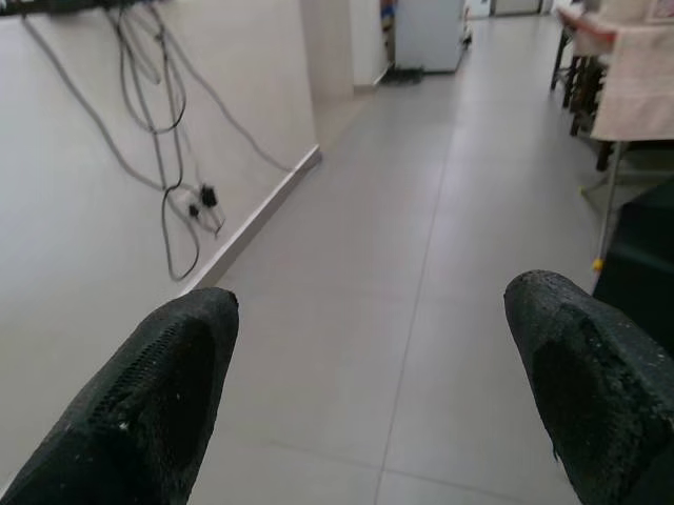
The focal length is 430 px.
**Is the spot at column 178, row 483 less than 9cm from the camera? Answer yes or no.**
yes

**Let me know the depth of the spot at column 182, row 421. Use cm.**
roughly 7.1cm

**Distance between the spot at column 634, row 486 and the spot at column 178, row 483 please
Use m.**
roughly 0.069m

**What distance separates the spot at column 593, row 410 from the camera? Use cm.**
roughly 6.8cm

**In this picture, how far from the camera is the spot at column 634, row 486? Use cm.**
roughly 6.1cm

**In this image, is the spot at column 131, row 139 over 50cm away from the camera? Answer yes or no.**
yes

